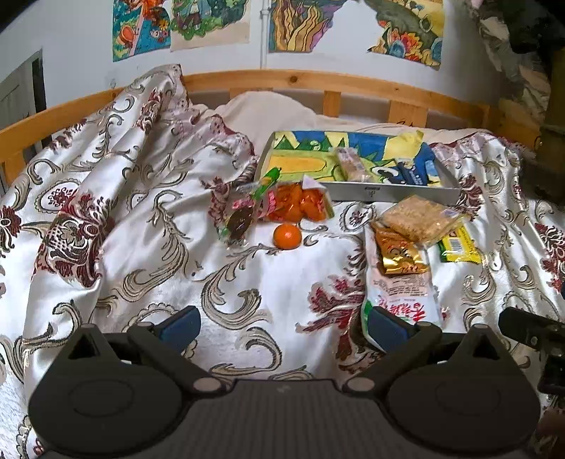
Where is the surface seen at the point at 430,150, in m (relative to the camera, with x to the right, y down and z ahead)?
(0.317, -0.207, 0.480)

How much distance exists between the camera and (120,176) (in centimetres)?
30.5

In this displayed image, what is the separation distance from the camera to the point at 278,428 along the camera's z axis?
0.045 metres

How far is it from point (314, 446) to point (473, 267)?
319mm

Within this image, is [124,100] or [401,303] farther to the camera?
[124,100]

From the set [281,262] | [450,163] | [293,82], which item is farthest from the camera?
[293,82]

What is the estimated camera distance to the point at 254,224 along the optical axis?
333 millimetres

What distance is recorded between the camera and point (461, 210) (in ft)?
1.204

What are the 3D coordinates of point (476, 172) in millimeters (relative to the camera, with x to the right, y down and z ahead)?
(405, -156, 428)

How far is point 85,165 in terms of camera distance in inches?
12.08

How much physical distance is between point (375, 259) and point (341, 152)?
0.941ft

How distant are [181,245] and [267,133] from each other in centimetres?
41.8

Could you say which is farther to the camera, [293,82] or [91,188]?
[293,82]

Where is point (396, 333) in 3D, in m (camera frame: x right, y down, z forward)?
(0.050, 0.039, 0.106)

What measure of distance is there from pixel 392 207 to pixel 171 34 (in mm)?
820

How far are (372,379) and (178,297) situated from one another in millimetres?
200

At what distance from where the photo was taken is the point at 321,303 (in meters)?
0.239

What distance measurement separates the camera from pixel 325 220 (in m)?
0.381

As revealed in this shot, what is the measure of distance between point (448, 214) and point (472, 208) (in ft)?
0.467

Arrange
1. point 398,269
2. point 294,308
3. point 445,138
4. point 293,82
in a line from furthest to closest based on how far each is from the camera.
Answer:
point 293,82, point 445,138, point 398,269, point 294,308

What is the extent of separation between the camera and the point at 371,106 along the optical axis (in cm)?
64.0

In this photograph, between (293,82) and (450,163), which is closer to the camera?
(450,163)

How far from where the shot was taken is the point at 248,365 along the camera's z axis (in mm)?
179
